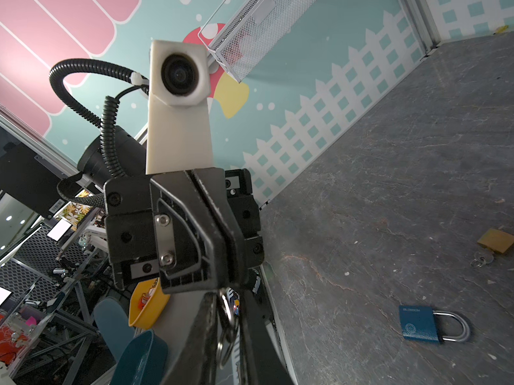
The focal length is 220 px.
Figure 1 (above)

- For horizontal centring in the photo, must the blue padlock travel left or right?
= left
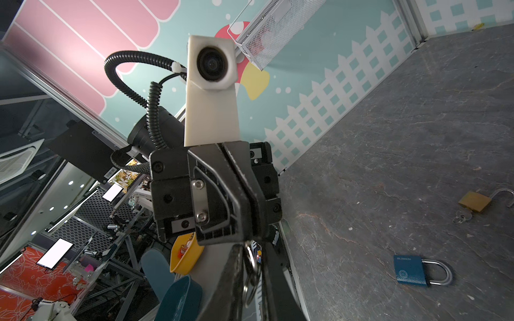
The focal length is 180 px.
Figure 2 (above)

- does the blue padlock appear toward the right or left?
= right
